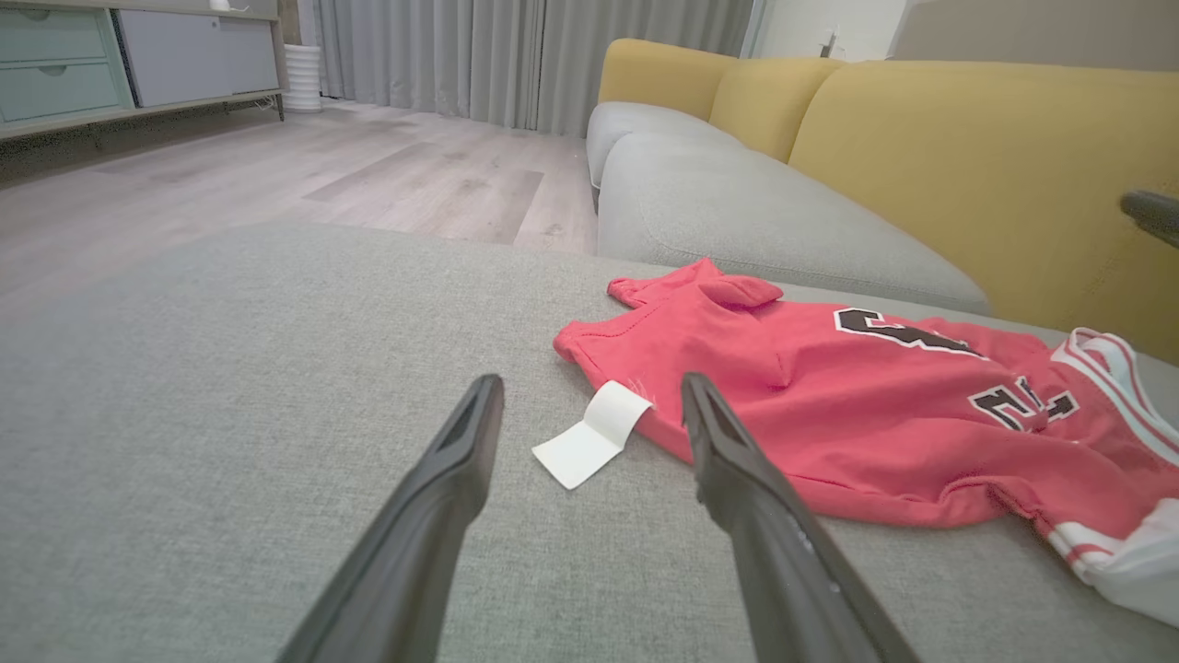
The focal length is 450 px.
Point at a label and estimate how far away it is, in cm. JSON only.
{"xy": [590, 434], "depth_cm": 21.0}
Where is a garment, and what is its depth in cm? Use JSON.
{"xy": [829, 405], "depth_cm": 21.3}
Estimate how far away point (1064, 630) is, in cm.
16.3
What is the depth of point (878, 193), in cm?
102.7
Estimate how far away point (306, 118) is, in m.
2.50
